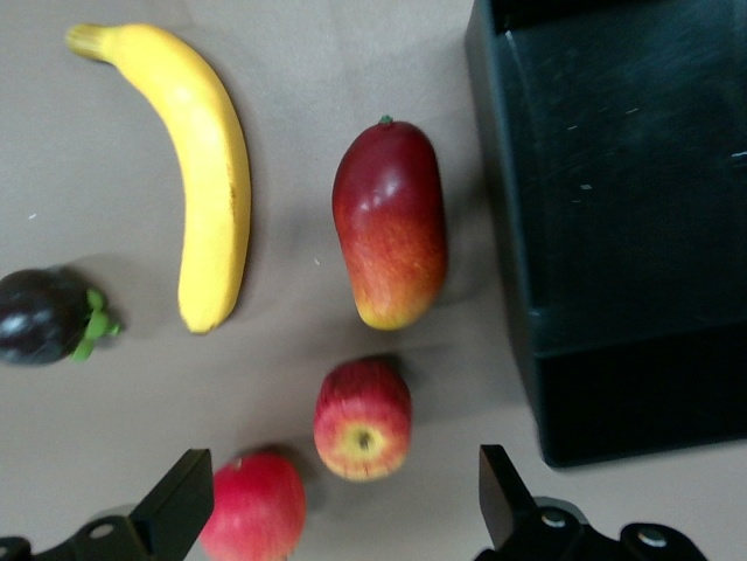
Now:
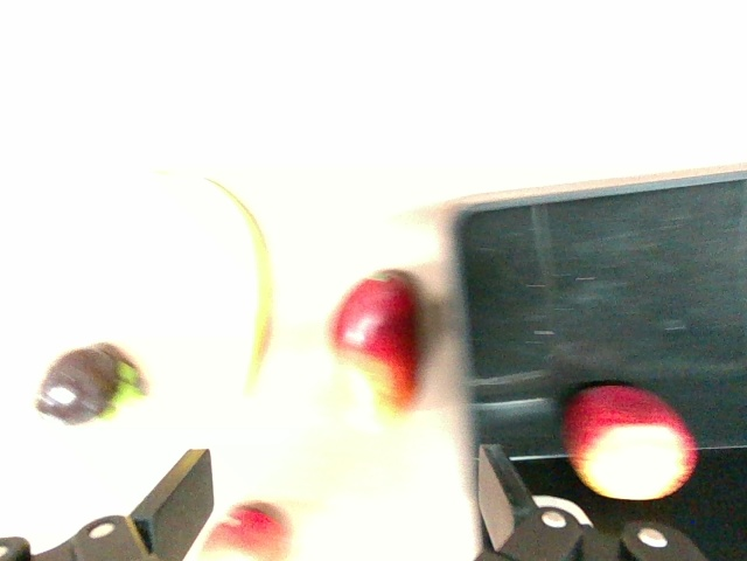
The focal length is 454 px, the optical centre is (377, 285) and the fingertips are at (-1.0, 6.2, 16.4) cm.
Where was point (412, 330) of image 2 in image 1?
[434, 186]
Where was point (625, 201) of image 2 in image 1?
[665, 7]
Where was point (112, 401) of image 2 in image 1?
[79, 330]
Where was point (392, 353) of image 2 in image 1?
[413, 216]
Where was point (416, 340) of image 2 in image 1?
[440, 200]
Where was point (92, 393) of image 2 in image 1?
[51, 320]
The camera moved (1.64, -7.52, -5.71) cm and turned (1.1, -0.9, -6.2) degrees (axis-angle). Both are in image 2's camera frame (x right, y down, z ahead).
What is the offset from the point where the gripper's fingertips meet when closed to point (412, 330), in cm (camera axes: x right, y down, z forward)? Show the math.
Same point in image 1: (434, 186)
Lens distortion: small
With the camera's turn undone = (434, 186) rotated by (-1.1, 0.9, 6.2) degrees = (451, 202)
Parallax in y = 202 - 330 = -128 px
Pixels from centre = 202 - 285 = -83 px
Depth = (focal length * move down - pixels from centre * move ahead) / parallax = (454 * (-7.52) - (-83) * (-5.71)) / (-128) = (-3414.08 - 473.93) / (-128) = -3888.01 / (-128) = 30.4 cm
Right of the camera = (x - centre x) * depth / focal length = (412 - 377) * 30.4 / 454 = 2.3 cm
Down from the camera = (y - centre y) * depth / focal length = (330 - 285) * 30.4 / 454 = 3.0 cm
Offset = (right, down, depth) - fingertips = (2.3, 3.0, 30.4) - (-1.0, 6.2, 16.4) = (3.3, -3.2, 14.0) cm
Is that point where the fingertips would close? no
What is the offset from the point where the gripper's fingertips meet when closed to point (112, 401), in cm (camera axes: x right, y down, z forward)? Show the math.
Same point in image 1: (79, 330)
Lens distortion: small
With the camera's turn undone = (79, 330) rotated by (-1.1, 0.9, 6.2) degrees = (85, 306)
Parallax in y = 306 - 401 = -95 px
Pixels from centre = 306 - 285 = 21 px
Depth = (focal length * move down - pixels from centre * move ahead) / parallax = (454 * (-7.52) - 21 * (-5.71)) / (-95) = (-3414.08 - (-119.91)) / (-95) = -3294.17 / (-95) = 34.7 cm
Right of the camera: about -20.5 cm
Down from the camera: about 8.9 cm
Offset = (right, down, depth) - fingertips = (-20.5, 8.9, 34.7) - (-1.0, 6.2, 16.4) = (-19.5, 2.7, 18.3) cm
Is that point where the fingertips would close? no
